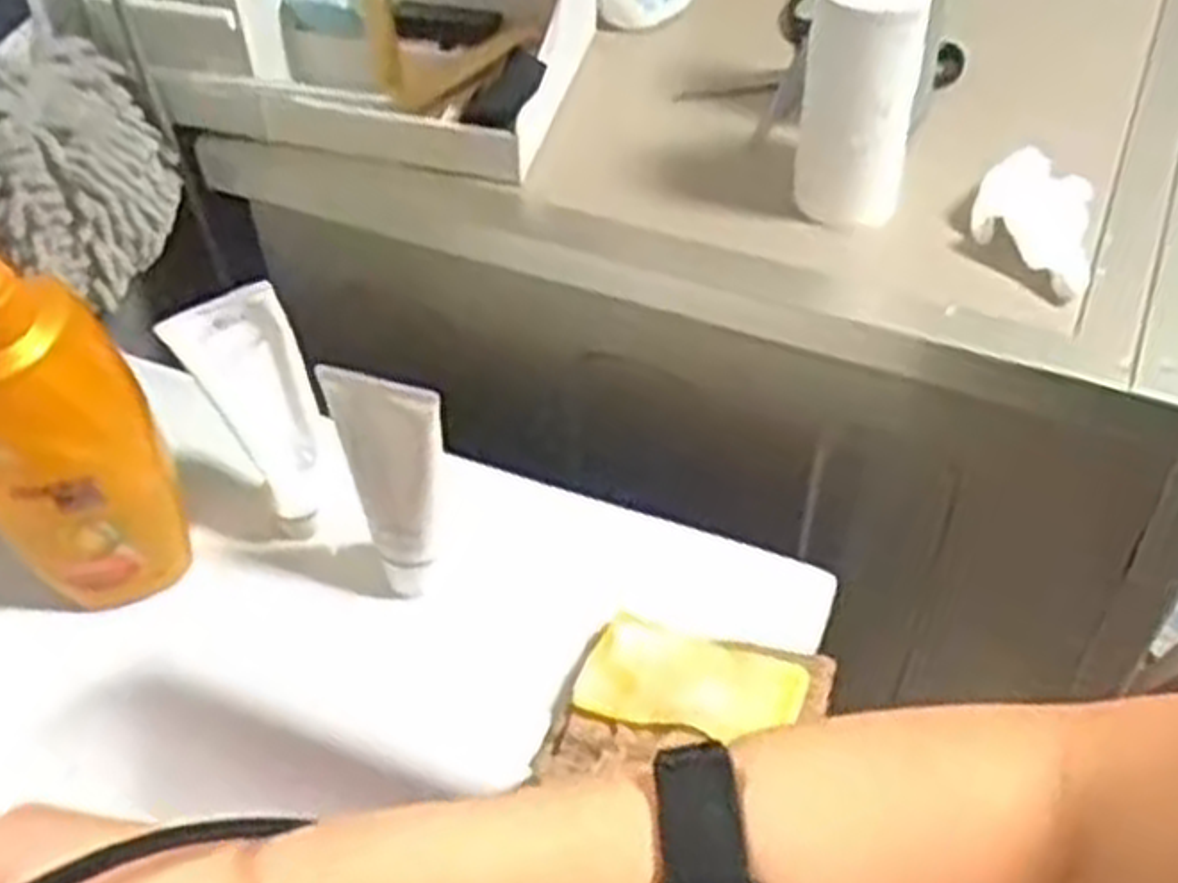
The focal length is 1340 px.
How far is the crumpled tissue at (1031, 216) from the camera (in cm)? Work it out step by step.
Edges: (975, 193), (1090, 275)
Actual size ≈ 7.2 cm
Size in the image = √((1090 − 975)² + (275 − 193)²) = 141 px
Depth = focal length × actual size / size in the image = 1340 × 7.2 / 141 = 68.4 cm
